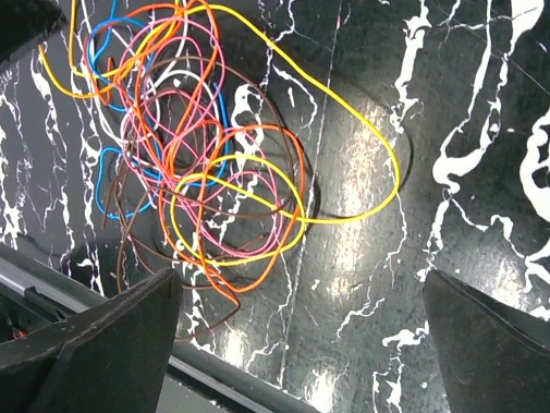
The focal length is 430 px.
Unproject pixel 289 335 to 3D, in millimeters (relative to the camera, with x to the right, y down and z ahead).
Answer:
(10, 87, 285)

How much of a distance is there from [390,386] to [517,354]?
0.189 meters

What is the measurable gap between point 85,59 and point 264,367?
269 millimetres

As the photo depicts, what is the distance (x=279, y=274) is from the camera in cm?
27.9

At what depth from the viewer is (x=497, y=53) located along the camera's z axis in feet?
0.617

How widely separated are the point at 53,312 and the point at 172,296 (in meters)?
0.362

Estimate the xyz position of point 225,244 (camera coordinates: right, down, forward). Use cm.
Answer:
(-3.4, 2.7, 30.0)

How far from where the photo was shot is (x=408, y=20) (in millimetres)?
207

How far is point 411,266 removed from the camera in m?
0.229

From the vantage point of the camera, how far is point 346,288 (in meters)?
0.253

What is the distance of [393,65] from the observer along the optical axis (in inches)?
8.44

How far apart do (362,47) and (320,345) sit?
7.12 inches

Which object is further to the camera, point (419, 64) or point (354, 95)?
point (354, 95)

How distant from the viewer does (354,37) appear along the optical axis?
223 mm

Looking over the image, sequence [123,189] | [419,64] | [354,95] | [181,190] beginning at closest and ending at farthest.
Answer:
[419,64]
[354,95]
[181,190]
[123,189]

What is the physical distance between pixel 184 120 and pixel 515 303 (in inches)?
8.90

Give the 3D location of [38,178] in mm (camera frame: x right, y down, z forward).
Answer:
(-219, -26, 411)

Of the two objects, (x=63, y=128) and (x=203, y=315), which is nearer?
(x=203, y=315)

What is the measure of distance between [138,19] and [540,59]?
251mm

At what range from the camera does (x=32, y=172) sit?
41.6 cm

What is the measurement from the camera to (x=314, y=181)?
0.252 metres

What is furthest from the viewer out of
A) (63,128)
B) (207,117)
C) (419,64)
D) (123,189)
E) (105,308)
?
(63,128)

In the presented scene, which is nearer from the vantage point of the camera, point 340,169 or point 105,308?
point 105,308
